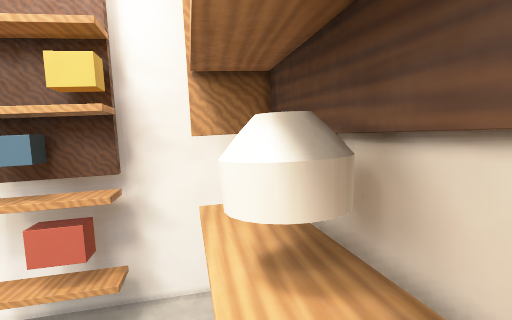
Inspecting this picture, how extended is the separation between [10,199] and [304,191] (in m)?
1.46

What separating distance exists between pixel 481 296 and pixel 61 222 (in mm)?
1477

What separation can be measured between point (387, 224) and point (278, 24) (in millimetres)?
447

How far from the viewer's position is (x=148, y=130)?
1.61m

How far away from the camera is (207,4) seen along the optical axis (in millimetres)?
530

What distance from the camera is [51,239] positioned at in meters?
1.27

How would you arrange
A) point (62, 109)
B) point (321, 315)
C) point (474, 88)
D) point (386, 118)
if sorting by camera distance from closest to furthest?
point (474, 88) → point (321, 315) → point (386, 118) → point (62, 109)

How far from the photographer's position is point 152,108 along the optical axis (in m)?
1.60

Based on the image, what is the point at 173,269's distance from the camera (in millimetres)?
1687

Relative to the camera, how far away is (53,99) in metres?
1.39

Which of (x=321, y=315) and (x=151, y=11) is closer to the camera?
(x=321, y=315)

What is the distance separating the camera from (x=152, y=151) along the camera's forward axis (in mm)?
1621

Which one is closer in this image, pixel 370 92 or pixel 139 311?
pixel 370 92

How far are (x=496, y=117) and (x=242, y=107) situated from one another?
866mm

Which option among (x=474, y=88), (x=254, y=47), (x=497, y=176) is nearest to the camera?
(x=474, y=88)

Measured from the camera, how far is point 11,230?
1.51m

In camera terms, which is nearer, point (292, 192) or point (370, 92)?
point (292, 192)

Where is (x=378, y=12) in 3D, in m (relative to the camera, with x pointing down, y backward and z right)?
(-0.228, -0.484, 0.189)

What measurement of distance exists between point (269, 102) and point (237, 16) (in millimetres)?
554

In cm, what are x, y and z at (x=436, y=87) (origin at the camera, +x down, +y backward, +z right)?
(-8.9, -38.2, 22.0)

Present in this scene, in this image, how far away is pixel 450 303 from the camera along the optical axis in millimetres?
435

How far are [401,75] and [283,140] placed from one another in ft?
0.62

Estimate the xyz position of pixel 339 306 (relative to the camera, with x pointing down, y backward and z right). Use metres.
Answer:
(0.202, -0.432, 0.115)
